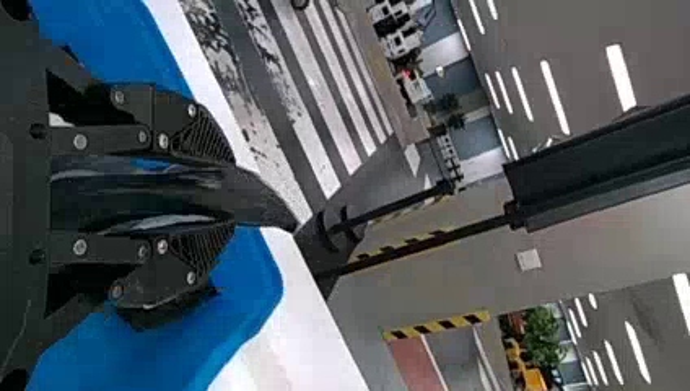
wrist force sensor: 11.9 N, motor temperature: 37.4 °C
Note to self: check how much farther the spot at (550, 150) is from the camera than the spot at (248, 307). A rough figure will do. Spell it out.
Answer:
one hundred sixteen centimetres
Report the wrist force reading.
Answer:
11.9 N
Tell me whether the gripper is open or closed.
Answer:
The gripper looks closed, with its jaws around a dark, glossy object.
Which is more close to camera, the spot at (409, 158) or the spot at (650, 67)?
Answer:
the spot at (650, 67)
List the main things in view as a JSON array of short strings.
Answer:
["black gripper", "dark glossy object in the gripper", "bright blue object", "white surface", "black-and-white striped floor", "black poles", "yellow-and-black striped marking", "green plant", "ceiling lights"]
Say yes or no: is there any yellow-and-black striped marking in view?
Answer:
Yes, there is yellow-and-black striped marking in view.
